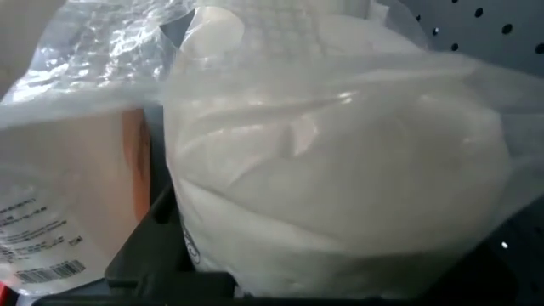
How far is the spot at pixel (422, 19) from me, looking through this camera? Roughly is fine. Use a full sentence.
In this image, the depth of the spot at pixel (422, 19) is roughly 23 cm.

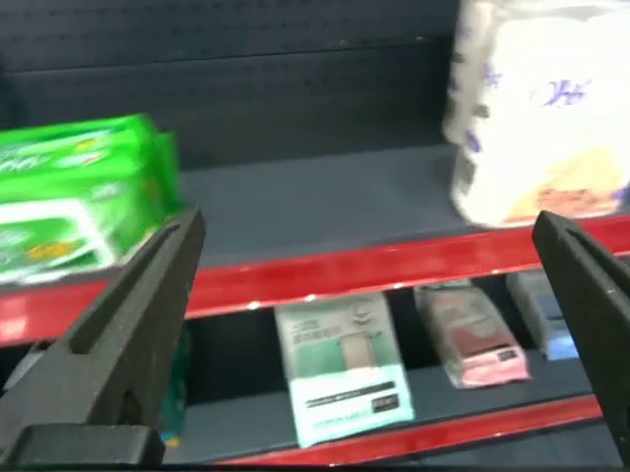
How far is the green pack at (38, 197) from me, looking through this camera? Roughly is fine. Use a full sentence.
In this image, the depth of the green pack at (38, 197) is roughly 28 cm.

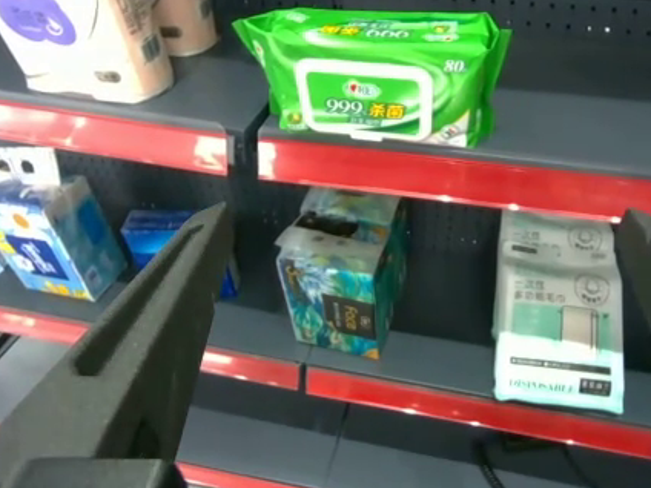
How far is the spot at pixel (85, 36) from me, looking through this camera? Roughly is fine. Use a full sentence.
In this image, the depth of the spot at pixel (85, 36) is roughly 48 cm.

